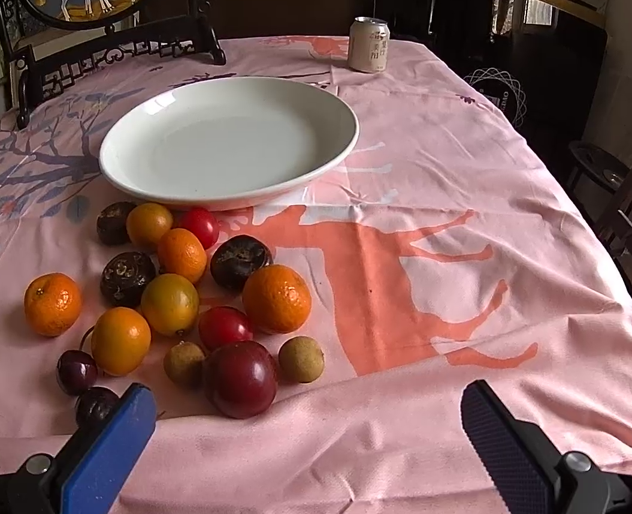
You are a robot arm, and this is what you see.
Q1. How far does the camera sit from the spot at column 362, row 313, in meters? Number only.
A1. 0.231

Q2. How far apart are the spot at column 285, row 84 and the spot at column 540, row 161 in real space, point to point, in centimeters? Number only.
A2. 31.7

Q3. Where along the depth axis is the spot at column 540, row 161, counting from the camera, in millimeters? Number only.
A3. 365

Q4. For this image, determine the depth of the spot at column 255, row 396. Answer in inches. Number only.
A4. 6.5

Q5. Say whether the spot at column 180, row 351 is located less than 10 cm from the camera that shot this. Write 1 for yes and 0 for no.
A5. 0

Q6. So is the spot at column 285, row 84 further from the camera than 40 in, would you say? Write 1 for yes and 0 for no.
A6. 0

